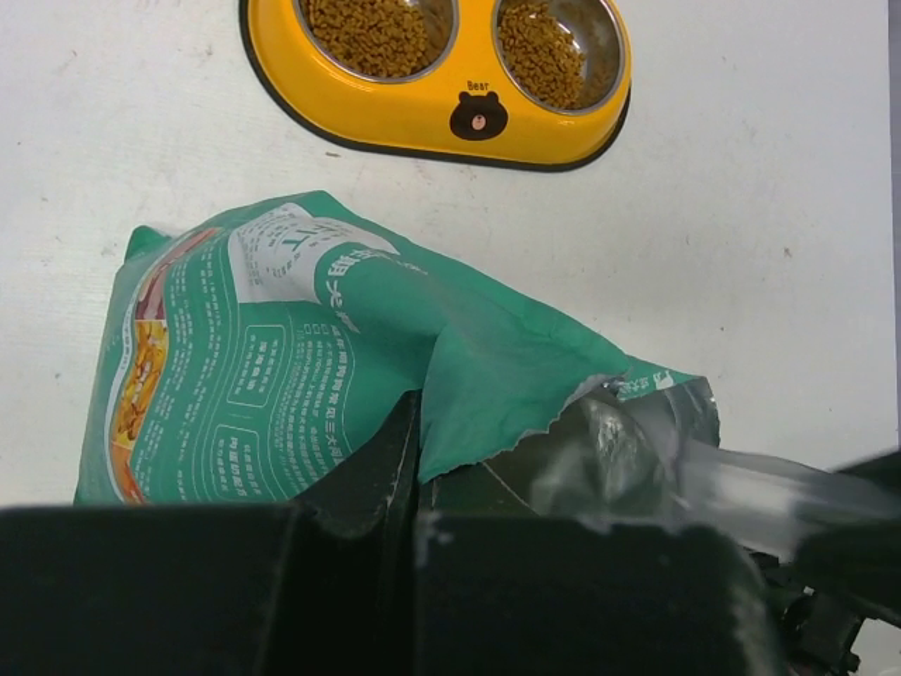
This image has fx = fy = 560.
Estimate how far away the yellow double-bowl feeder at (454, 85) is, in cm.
51.4
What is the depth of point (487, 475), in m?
0.092
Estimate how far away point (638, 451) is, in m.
0.168
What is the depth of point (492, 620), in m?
0.030
